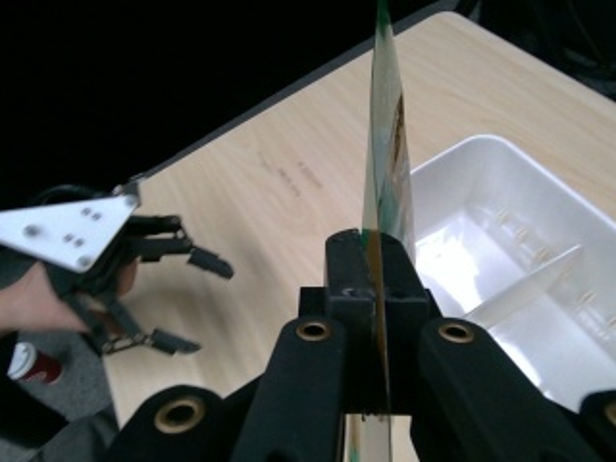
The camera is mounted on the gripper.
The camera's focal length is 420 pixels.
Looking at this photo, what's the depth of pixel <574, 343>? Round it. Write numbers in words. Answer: Thirty-three centimetres
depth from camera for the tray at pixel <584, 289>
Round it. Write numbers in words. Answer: Thirty-three centimetres
